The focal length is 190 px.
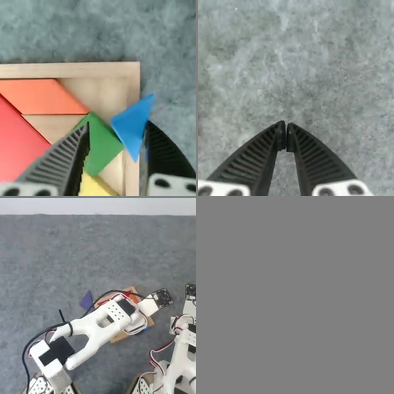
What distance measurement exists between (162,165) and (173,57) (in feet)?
0.25

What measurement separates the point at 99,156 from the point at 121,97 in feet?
0.16

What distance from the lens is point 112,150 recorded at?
138mm

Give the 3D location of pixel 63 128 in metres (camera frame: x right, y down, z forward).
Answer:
(-0.026, 0.023, 0.140)

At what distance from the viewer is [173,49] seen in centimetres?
12.5

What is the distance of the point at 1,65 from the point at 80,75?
5.7 centimetres

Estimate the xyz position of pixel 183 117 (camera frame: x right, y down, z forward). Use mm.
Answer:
(62, 14, 133)

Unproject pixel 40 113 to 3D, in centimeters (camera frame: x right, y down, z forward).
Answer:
(-4.3, 1.2, 13.9)

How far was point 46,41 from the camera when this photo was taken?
0.14 meters

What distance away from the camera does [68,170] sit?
0.279ft

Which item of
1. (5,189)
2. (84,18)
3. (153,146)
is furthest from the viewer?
(84,18)

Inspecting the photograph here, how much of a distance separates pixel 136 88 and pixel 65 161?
0.07 m

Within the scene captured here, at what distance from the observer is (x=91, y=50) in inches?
5.27

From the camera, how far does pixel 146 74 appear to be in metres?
0.13

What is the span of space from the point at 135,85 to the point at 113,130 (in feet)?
0.13

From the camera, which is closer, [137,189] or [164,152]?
[164,152]

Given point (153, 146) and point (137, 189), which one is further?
point (137, 189)

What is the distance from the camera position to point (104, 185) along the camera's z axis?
14.9cm

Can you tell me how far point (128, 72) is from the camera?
4.98 inches

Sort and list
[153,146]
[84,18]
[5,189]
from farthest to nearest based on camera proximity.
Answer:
[84,18], [153,146], [5,189]

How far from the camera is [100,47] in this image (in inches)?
5.21

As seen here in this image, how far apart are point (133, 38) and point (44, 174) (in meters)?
0.10
